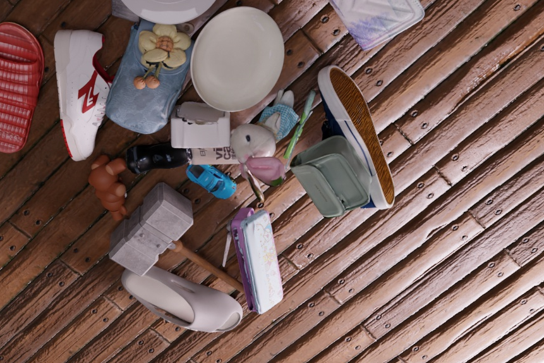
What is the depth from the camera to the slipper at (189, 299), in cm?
117.9
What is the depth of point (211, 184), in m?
1.093
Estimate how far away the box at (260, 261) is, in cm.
114.2
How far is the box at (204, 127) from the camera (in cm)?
102.6
